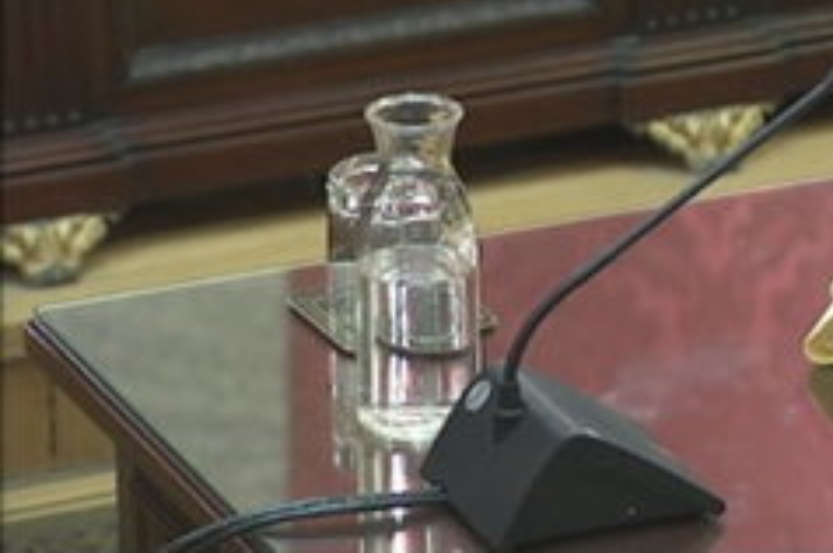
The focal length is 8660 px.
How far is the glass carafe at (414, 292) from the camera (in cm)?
533.6
